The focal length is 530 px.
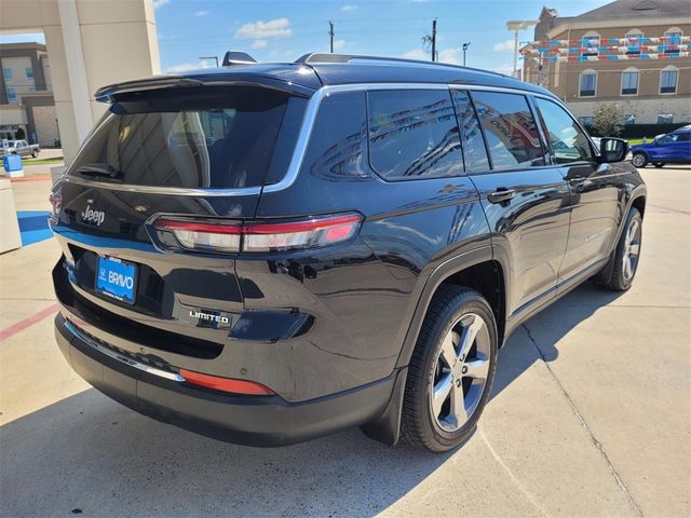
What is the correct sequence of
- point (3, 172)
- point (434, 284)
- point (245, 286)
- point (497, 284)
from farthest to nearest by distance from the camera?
point (3, 172) > point (497, 284) > point (434, 284) > point (245, 286)

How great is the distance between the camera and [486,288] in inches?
120

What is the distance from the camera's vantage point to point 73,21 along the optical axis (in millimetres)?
9484

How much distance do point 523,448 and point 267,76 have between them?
7.31 feet

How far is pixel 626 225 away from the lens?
4.95 metres

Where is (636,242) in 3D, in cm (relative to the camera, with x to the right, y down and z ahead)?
(293, -17, 537)

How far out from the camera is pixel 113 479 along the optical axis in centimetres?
259

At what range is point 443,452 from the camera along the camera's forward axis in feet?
9.04

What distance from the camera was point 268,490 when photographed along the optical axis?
2.51m

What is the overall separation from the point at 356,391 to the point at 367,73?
1.35 meters

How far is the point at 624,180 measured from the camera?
15.3 feet

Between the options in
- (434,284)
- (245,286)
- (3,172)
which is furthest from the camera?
(3,172)

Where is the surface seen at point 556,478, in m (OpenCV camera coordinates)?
(1.01, 1.06, 2.56)

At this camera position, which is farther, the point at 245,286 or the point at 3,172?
the point at 3,172

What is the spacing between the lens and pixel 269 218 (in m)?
1.84

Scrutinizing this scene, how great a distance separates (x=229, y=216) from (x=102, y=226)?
696 mm

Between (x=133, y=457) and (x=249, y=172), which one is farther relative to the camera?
(x=133, y=457)

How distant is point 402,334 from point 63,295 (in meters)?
1.71

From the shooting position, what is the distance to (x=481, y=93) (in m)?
3.04

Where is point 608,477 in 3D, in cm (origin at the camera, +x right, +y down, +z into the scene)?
(127, 106, 257)

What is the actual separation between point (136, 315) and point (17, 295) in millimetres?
4112

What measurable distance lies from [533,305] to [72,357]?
2724mm
